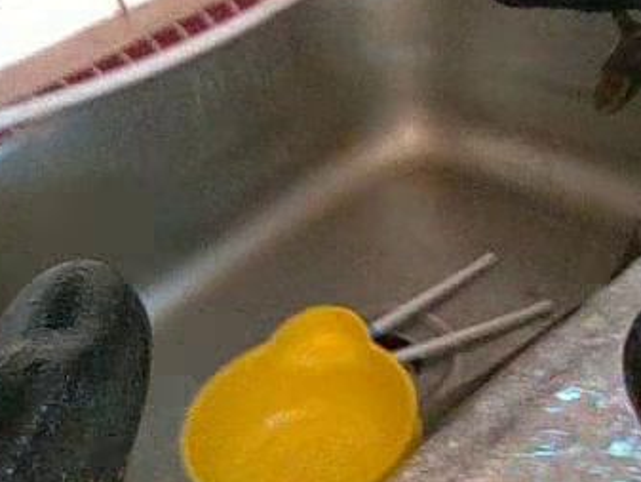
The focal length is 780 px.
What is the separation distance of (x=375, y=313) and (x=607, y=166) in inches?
6.80

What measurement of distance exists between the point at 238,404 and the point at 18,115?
191 millimetres

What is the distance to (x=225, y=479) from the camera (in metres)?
0.327

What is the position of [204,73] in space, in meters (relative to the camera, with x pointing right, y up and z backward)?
(-0.068, 0.099, -0.461)

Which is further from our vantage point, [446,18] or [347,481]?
[446,18]

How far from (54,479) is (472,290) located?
1.302 ft

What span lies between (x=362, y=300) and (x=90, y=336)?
15.04 inches

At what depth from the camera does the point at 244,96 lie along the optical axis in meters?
0.484

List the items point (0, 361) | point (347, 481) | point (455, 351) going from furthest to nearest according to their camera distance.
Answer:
1. point (455, 351)
2. point (347, 481)
3. point (0, 361)

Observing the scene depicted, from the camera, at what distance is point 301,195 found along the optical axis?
0.531m

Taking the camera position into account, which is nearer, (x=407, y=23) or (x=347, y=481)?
(x=347, y=481)

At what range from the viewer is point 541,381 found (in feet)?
0.541

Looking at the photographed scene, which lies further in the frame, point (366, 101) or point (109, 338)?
point (366, 101)

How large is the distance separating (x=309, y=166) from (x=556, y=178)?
16.6cm

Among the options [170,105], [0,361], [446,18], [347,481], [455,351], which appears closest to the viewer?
[0,361]

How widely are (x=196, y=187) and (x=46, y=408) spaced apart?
1.370 ft

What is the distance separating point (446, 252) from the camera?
480 mm

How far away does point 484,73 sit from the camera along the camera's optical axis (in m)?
0.518

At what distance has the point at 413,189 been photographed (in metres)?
0.536

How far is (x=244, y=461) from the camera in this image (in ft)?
1.117

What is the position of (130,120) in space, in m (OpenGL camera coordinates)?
(-0.107, 0.067, -0.441)

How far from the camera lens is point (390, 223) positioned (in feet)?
1.679

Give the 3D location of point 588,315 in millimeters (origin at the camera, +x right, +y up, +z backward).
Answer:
(63, -18, -177)
